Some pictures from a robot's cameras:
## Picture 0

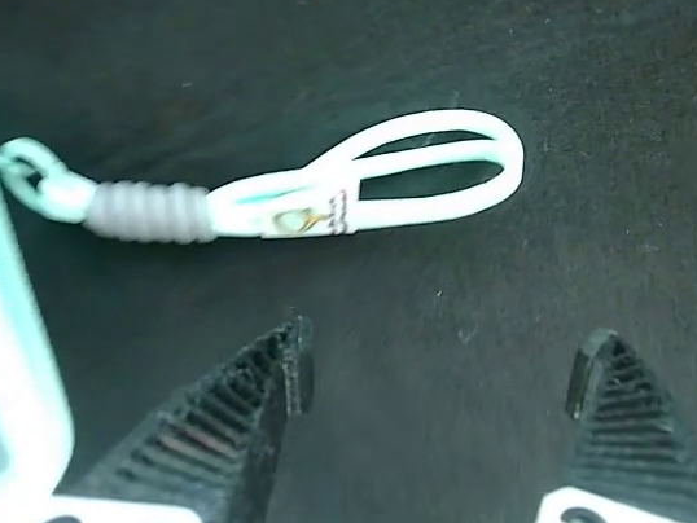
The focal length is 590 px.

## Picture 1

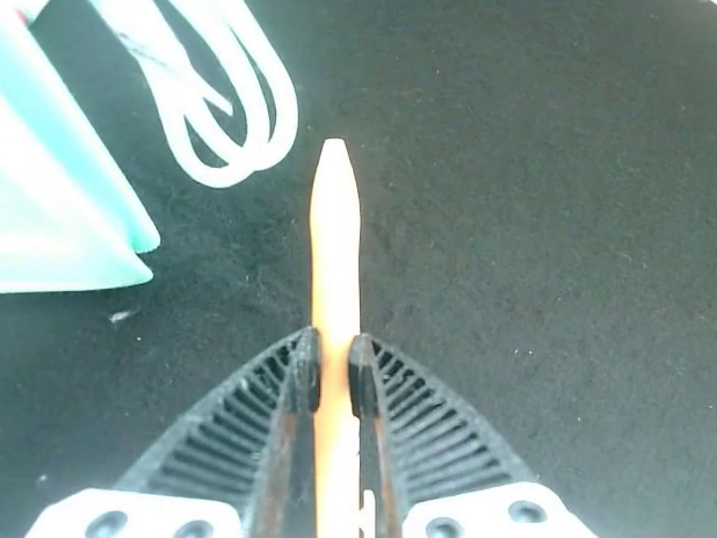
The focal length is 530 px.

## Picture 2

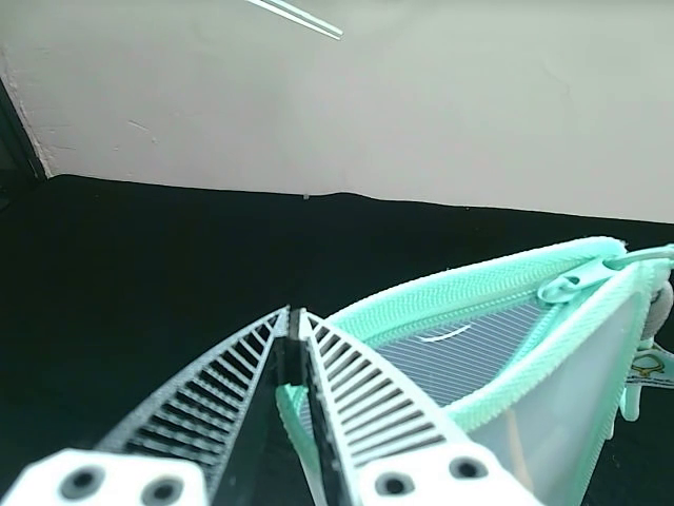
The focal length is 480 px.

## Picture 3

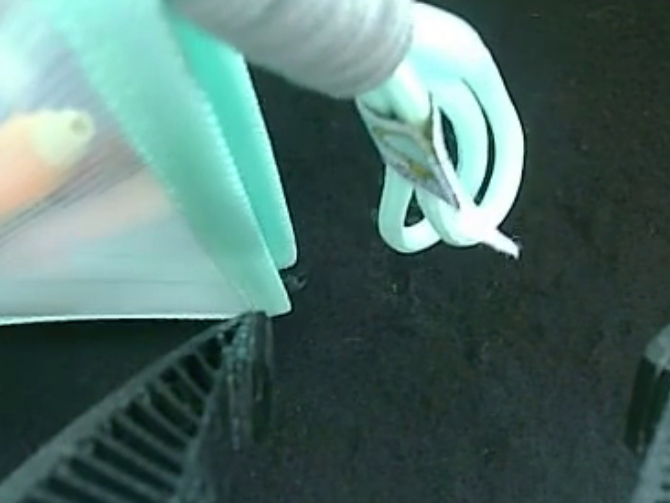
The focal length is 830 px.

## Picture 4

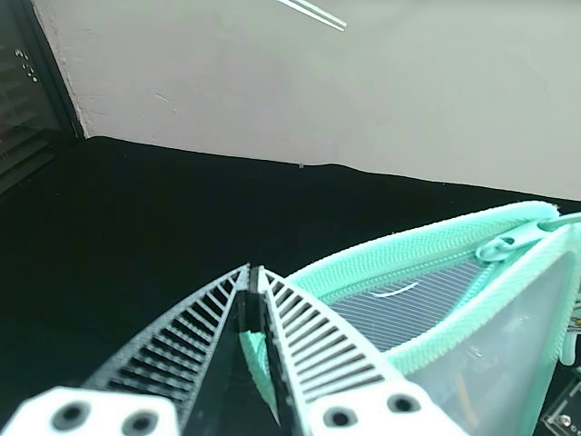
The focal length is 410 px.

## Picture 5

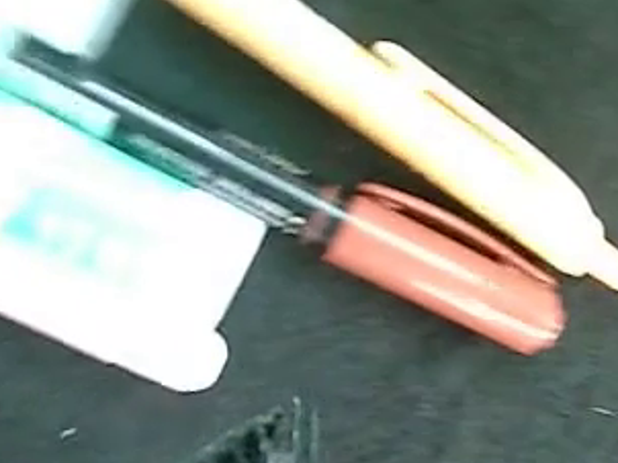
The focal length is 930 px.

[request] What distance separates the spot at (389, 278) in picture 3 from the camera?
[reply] That's 27.2 cm.
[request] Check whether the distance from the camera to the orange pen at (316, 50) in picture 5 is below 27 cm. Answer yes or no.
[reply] Yes
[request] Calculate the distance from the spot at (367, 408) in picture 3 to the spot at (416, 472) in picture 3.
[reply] Somewhere around 2.3 cm.
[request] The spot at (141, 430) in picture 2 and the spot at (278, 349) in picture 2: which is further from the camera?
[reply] The farther one is the spot at (278, 349) in picture 2.
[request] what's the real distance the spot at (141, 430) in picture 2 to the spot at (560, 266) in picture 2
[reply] approx 16.9 cm
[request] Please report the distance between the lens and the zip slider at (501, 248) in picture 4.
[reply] Around 20.1 cm.
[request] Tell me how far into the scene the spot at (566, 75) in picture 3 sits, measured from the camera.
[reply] Depth: 29.5 cm.
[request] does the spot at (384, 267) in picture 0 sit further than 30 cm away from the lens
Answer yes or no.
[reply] No
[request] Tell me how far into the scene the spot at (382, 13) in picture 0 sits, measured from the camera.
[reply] Close to 19.2 cm.
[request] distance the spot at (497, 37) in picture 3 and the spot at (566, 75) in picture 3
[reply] Best guess: 2.8 cm.
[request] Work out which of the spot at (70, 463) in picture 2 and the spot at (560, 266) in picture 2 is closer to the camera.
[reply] The spot at (70, 463) in picture 2 is in front.
